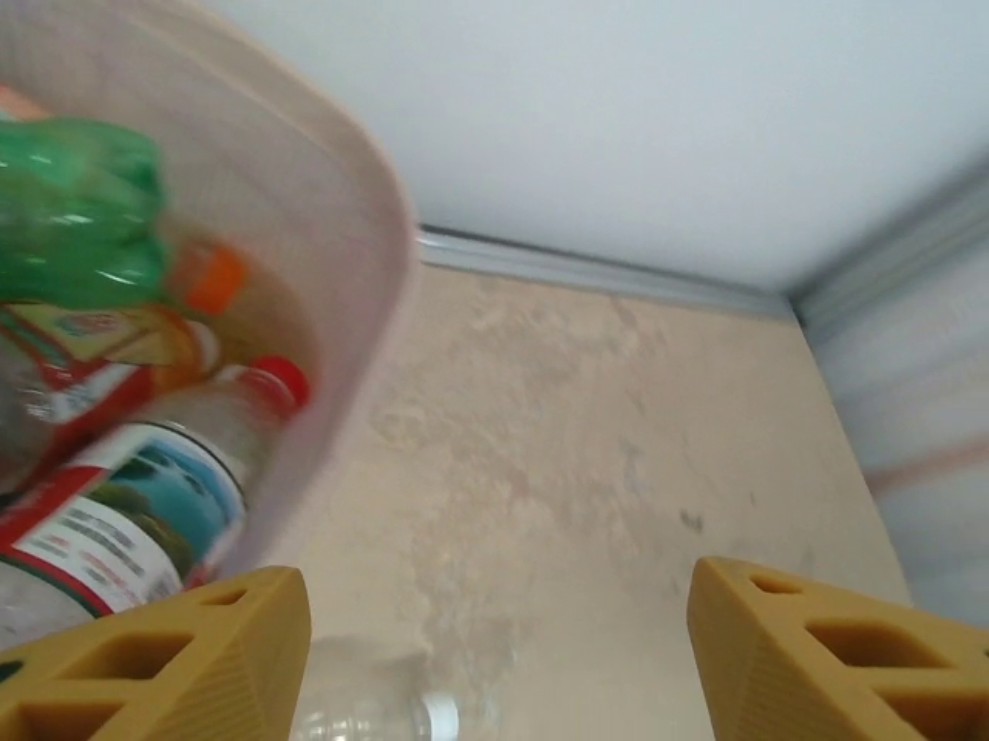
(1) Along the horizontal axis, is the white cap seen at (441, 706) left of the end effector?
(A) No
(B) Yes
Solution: B
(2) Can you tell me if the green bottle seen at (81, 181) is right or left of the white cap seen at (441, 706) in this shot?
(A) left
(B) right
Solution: A
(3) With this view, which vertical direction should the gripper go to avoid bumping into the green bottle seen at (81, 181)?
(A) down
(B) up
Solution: A
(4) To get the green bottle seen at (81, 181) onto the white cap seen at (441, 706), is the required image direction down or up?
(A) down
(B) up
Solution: A
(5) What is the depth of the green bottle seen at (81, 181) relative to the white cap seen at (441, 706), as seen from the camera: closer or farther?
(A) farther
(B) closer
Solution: B
